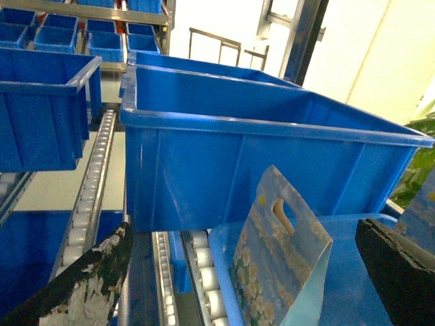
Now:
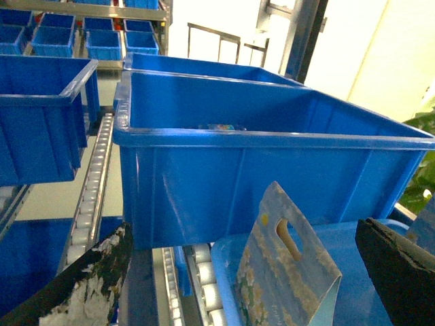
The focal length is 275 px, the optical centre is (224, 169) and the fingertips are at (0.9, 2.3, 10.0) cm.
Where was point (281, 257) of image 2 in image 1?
[277, 233]
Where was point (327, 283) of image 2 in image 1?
[319, 250]
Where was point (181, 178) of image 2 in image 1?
[183, 162]
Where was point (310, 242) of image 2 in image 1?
[304, 216]
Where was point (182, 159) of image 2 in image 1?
[185, 142]
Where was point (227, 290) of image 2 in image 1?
[224, 272]
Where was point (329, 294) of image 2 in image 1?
[320, 260]
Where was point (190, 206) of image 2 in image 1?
[191, 191]
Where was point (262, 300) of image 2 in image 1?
[257, 277]
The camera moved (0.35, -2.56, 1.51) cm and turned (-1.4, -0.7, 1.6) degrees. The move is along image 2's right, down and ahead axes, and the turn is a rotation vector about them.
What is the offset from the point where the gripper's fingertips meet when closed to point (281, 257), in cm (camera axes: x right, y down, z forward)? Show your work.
In image 1: (277, 233)
Lens distortion: small
Corrected for the turn = (277, 233) rotated by (1.4, 0.7, -1.6) degrees = (282, 225)
Disparity in y = 225 - 257 = -32 px
Pixels from centre = 225 - 169 = 56 px
Depth = (focal length * move down - pixels from centre * move ahead) / disparity = (275 * (-2.56) - 56 * 1.51) / (-32) = (-704 - 84.56) / (-32) = -788.56 / (-32) = 24.6 cm
Right of the camera = (x - centre x) * depth / focal length = (281 - 224) * 24.6 / 275 = 5.1 cm
Down from the camera = (y - centre y) * depth / focal length = (257 - 169) * 24.6 / 275 = 7.9 cm
Offset = (right, down, depth) - fingertips = (5.1, 7.9, 24.6) - (0.9, 2.3, 10.0) = (4.2, 5.6, 14.6) cm
If I closed now, would that point be between the fingertips? no
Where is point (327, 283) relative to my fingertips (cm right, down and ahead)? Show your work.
In image 1: (319, 250)
Lens distortion: small
Corrected for the turn = (319, 250) rotated by (1.4, 0.7, -1.6) degrees = (324, 240)
Disparity in y = 240 - 283 = -43 px
Pixels from centre = 240 - 169 = 71 px
Depth = (focal length * move down - pixels from centre * move ahead) / disparity = (275 * (-2.56) - 71 * 1.51) / (-43) = (-704 - 107.21) / (-43) = -811.21 / (-43) = 18.9 cm
Right of the camera ~ 7.1 cm
Down from the camera ~ 8.0 cm
Offset = (right, down, depth) - fingertips = (7.1, 8.0, 18.9) - (0.9, 2.3, 10.0) = (6.2, 5.7, 8.9) cm
If I closed now, would that point be between the fingertips? no
